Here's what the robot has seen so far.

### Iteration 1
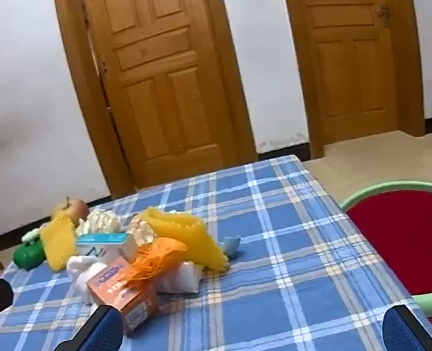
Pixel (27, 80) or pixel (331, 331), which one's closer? Pixel (331, 331).

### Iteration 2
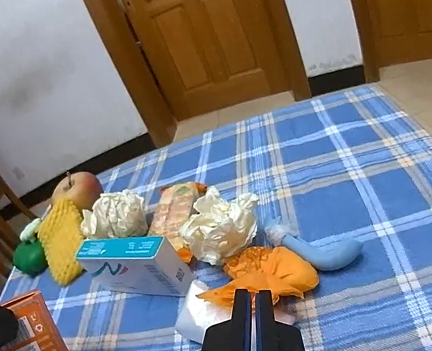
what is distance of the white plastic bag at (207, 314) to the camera About 0.16m.
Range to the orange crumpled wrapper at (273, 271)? About 0.18m.
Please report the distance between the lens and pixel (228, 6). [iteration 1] About 1.63m.
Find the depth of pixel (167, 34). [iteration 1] About 1.89m.

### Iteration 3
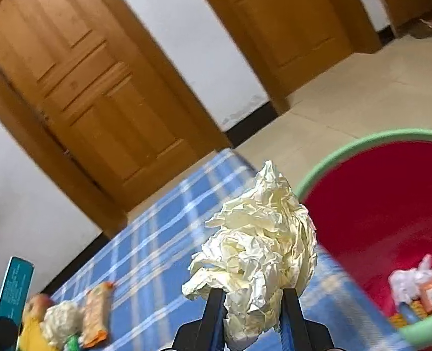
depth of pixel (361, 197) About 0.35m.
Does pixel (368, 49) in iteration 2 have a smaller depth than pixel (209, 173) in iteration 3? No.
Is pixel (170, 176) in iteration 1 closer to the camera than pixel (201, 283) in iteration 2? No.
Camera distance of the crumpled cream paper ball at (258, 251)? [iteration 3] About 0.11m.
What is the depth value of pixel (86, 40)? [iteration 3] About 1.70m.
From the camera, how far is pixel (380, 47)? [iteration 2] About 1.70m.
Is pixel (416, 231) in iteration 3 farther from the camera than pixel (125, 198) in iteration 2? Yes.
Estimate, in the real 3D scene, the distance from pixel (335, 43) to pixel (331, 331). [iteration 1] About 2.17m.
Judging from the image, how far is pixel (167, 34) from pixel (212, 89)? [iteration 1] About 0.49m.
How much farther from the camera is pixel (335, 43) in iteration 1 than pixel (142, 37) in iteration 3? 0.36m.
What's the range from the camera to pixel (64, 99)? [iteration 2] About 1.74m.
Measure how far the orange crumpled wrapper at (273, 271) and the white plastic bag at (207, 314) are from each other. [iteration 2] About 0.05m.
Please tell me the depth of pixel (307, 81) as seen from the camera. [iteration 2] About 1.67m.
